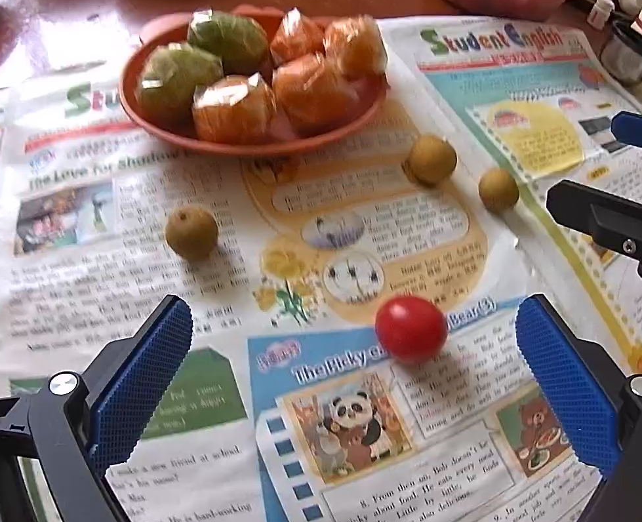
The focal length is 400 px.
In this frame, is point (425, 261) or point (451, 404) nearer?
point (451, 404)

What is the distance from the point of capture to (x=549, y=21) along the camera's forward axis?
0.37 m

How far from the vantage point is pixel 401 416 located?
0.16 metres

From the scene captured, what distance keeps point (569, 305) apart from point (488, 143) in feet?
0.39

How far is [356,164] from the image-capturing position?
0.22m

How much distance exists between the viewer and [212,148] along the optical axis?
0.18 m

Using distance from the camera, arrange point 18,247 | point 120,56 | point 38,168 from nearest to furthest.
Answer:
point 18,247
point 38,168
point 120,56

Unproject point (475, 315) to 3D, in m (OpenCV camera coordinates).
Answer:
(0.072, 0.028, 0.182)

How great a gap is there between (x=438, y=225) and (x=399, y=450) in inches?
4.52

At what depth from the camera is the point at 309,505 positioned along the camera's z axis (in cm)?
13.5

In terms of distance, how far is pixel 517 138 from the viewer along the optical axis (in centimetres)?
25.0

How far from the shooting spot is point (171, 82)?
18.2cm

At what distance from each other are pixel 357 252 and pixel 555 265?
0.377 ft

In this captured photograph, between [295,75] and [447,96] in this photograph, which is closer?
[295,75]

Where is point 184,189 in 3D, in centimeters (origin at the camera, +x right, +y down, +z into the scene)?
(-7.0, -3.4, 19.5)

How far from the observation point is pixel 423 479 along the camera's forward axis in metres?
0.14

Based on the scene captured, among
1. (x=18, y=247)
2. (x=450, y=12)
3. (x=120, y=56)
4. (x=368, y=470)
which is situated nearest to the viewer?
(x=368, y=470)

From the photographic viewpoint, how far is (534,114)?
26.7cm

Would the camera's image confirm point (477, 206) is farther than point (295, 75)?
Yes

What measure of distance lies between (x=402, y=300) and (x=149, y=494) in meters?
0.13

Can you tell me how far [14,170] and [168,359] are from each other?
18.1 centimetres

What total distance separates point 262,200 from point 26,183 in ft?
0.46

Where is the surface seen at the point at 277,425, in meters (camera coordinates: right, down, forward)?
(-0.018, 0.065, 0.150)
